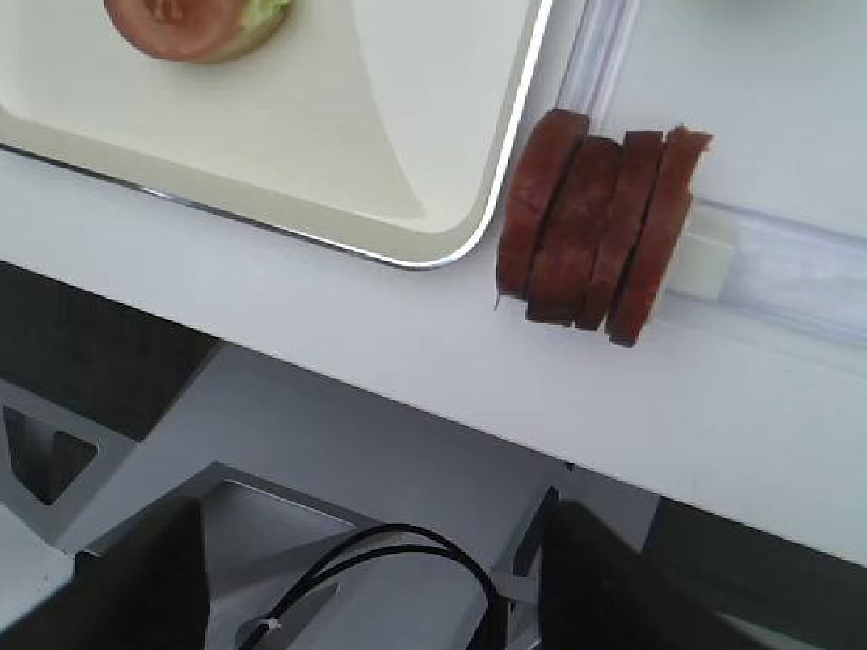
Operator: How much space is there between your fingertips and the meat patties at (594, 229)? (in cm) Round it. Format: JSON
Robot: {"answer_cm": 14}
